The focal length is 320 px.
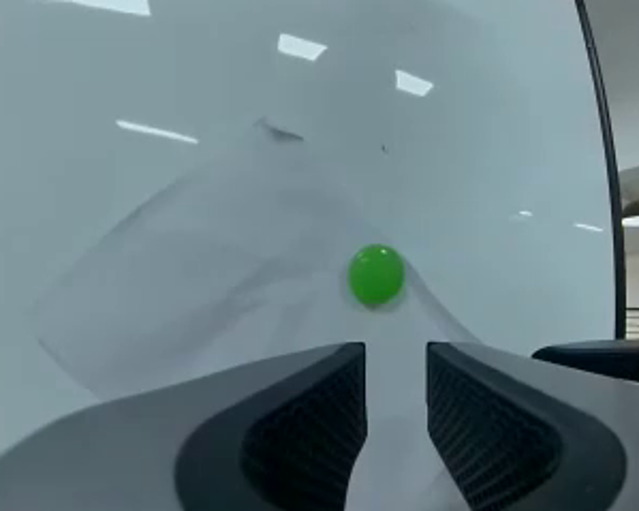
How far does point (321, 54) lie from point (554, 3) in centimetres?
31.9

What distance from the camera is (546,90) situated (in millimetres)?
212

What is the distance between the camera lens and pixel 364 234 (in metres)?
0.170

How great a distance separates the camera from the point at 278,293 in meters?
0.160

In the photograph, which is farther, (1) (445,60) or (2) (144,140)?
(1) (445,60)

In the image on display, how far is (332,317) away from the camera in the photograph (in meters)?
0.165

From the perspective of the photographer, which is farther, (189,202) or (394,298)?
(394,298)

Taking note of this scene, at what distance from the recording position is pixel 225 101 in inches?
6.12

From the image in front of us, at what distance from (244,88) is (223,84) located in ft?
0.037

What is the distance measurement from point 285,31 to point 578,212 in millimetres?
267

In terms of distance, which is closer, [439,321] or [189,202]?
[189,202]

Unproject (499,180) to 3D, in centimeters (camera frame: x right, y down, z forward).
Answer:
(12.2, -4.9, 19.3)

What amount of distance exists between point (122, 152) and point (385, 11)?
0.183 metres

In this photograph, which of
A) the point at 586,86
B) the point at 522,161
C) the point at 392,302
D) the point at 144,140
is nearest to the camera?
the point at 144,140

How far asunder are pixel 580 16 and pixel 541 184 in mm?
289

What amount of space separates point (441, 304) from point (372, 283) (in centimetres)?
4.7

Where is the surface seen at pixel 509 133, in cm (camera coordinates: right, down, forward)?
(13.9, -8.8, 19.8)

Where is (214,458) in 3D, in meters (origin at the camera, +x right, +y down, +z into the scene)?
(-0.021, 0.038, 0.060)

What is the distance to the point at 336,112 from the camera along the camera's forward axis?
0.553 ft

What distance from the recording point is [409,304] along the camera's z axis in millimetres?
175

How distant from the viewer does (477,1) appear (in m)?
0.199

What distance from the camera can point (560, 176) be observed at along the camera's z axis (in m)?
0.211

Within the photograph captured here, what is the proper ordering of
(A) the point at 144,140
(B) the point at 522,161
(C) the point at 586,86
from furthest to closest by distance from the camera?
(C) the point at 586,86, (B) the point at 522,161, (A) the point at 144,140
